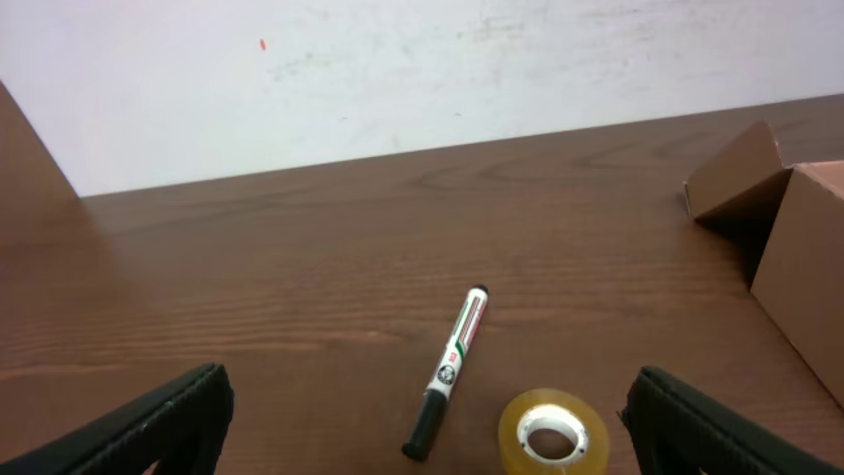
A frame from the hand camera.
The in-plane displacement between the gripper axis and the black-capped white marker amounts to one centimetre right and thirteen centimetres down.
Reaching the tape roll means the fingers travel seven centimetres right, eleven centimetres down and ten centimetres forward.
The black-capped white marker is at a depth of twenty-six centimetres.
